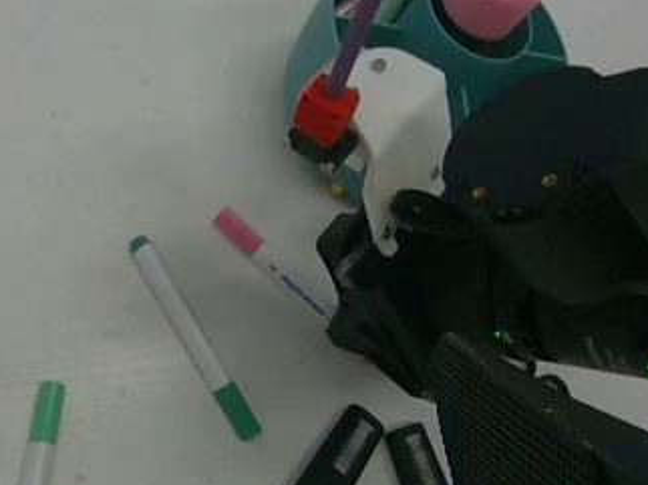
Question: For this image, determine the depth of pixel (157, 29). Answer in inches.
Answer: 19 in

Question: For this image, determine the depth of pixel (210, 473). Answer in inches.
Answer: 15 in

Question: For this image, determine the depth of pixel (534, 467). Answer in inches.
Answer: 4 in

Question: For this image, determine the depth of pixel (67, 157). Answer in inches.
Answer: 17 in

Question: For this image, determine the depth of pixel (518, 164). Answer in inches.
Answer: 9 in

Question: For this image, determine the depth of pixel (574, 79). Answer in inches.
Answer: 10 in

